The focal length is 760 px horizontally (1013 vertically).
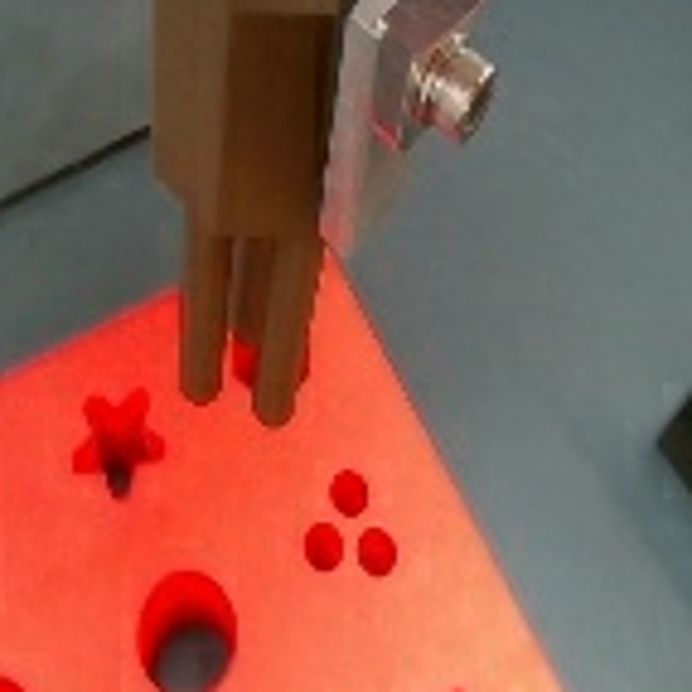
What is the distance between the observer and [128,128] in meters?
0.419

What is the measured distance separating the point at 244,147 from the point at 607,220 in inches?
14.02

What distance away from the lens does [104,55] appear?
0.404 meters

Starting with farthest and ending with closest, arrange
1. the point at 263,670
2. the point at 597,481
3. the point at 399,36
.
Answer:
the point at 597,481
the point at 263,670
the point at 399,36

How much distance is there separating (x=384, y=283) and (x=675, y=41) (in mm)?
246

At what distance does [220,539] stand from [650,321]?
9.79 inches

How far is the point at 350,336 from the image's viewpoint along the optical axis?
332 millimetres

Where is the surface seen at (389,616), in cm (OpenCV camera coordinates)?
(1.5, 7.3, 28.7)

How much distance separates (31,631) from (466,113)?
23.0 cm

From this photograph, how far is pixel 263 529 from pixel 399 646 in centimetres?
5.8

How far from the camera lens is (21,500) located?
0.284 metres

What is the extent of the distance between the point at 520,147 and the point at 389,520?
224 mm

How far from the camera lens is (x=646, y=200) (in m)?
0.452

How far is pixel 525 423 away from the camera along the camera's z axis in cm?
38.4

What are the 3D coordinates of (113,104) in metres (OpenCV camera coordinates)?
(-0.132, -0.103, 0.412)

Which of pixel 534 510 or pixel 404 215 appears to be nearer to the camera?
pixel 534 510

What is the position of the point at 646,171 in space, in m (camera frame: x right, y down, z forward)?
(0.170, -0.076, 0.461)

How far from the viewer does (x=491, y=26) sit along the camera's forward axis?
1.637 ft

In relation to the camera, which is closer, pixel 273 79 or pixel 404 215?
pixel 273 79

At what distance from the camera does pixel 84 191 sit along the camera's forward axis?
0.409m

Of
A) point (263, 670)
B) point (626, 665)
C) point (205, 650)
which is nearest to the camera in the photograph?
point (263, 670)

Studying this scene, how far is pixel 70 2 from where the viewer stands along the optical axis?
0.390 m

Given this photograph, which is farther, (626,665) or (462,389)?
(462,389)
